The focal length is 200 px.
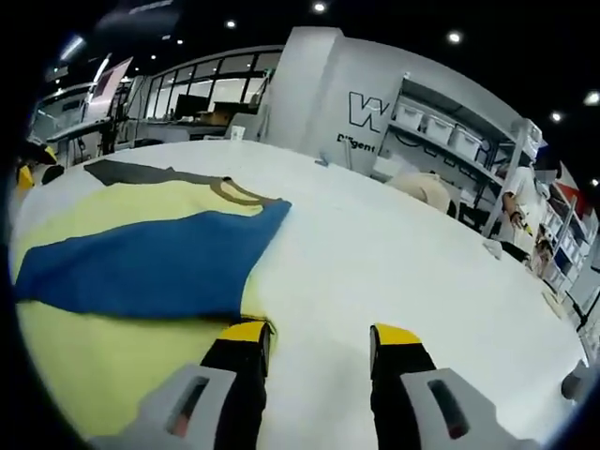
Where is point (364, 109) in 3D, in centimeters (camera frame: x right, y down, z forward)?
(67.6, -162.2, 212.5)

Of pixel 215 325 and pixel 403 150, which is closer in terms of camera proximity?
pixel 215 325

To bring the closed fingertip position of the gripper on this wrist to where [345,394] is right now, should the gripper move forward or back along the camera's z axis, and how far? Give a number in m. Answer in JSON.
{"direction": "back", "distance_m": 0.034}

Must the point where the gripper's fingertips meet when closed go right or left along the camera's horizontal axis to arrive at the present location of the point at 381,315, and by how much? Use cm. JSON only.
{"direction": "right", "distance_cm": 5.2}

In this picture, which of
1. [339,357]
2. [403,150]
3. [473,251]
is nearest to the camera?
[339,357]

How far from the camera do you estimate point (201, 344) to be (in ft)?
0.31

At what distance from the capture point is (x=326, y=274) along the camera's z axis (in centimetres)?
19.6

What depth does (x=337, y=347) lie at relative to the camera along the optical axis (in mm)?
125

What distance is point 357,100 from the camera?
2103mm

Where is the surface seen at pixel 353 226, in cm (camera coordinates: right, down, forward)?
(7.0, -1.4, 32.3)

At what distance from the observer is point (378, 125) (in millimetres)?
2154

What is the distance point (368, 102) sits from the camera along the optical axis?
206.8 centimetres

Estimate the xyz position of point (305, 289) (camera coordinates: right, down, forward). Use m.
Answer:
(-0.006, 0.048, 0.169)

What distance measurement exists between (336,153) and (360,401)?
2.69 meters

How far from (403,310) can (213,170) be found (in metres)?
0.44

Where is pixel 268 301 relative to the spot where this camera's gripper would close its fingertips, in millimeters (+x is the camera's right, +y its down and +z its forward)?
(-45, -3, 19)

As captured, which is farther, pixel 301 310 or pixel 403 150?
pixel 403 150

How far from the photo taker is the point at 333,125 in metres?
2.34

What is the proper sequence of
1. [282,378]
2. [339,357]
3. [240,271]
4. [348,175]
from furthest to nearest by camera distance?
1. [348,175]
2. [240,271]
3. [339,357]
4. [282,378]

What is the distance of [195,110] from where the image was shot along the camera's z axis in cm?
199.7

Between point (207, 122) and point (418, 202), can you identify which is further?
point (207, 122)

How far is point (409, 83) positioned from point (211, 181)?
218.2 cm

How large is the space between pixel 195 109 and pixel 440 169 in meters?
3.38

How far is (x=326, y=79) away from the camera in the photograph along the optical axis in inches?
78.81

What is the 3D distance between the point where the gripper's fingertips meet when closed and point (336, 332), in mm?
22

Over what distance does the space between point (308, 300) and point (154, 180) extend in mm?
337

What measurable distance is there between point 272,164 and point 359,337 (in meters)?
0.55
